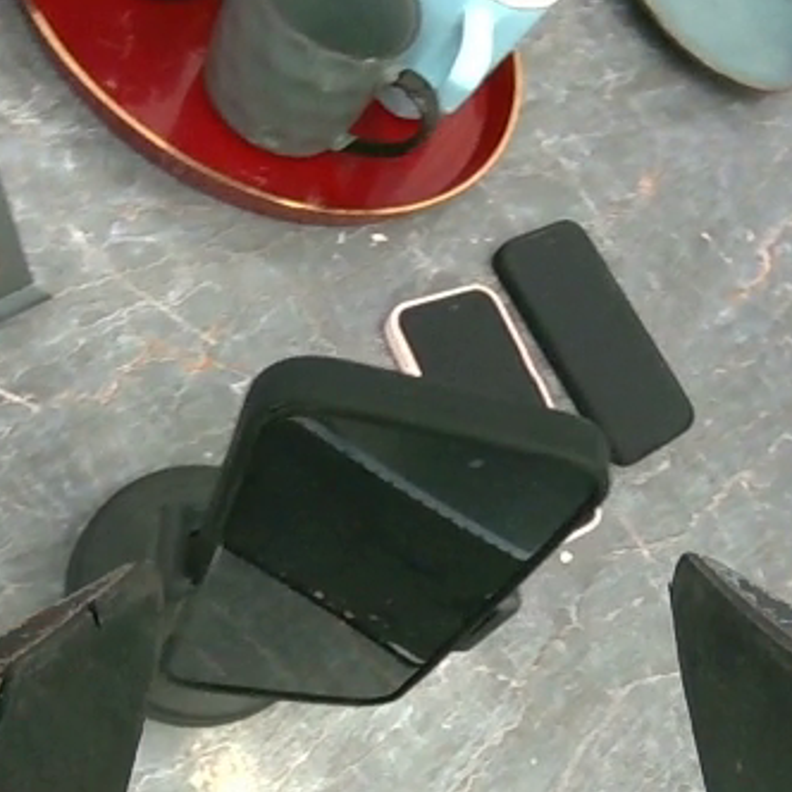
> Quick sanity check: is the black head plate located at (390, 523) closer than 8 cm to the end effector tips?
1) No 2) Yes
2
> I need to line up with the black slab located at (590, 335). How far sideways?
1) right 10 cm 2) left 10 cm
1
> I need the distance from the fingertips to the phone located at (456, 335).
1) 23 cm 2) 60 cm 3) 37 cm
3
> How far away along the pointing direction is the black slab located at (590, 335) from the gripper fingertips?
1) 20 cm 2) 53 cm 3) 33 cm 4) 87 cm
3
